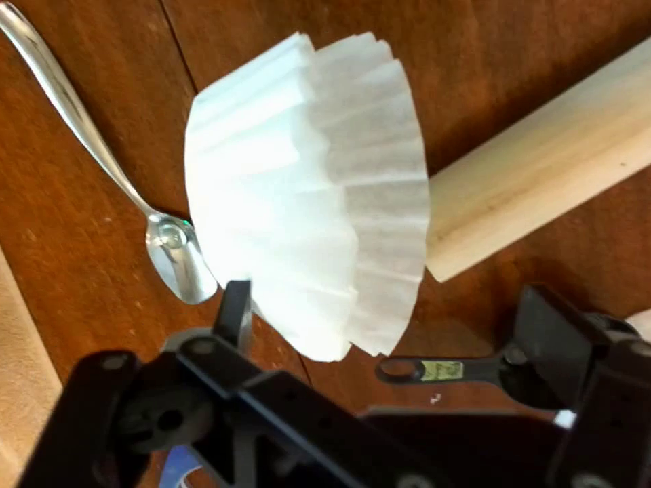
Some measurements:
<question>Taking depth into account, what's the distance between the spot at (616, 279) and the metal spoon seen at (74, 118)? Tell me briefly.</question>
<answer>About 14.6 inches.</answer>
<question>So how far away from us is the spot at (475, 189) in this picture? Tell me briefly.</question>
<answer>I'd say 10.8 inches.</answer>
<question>Depth estimate for the metal spoon seen at (74, 118), please. Tell me briefly.</question>
<answer>Close to 11.4 inches.</answer>
<question>Which is at a greater distance from the camera, the spot at (642, 382) or the spot at (152, 240)? Tell me briefly.</question>
<answer>The farther one is the spot at (152, 240).</answer>
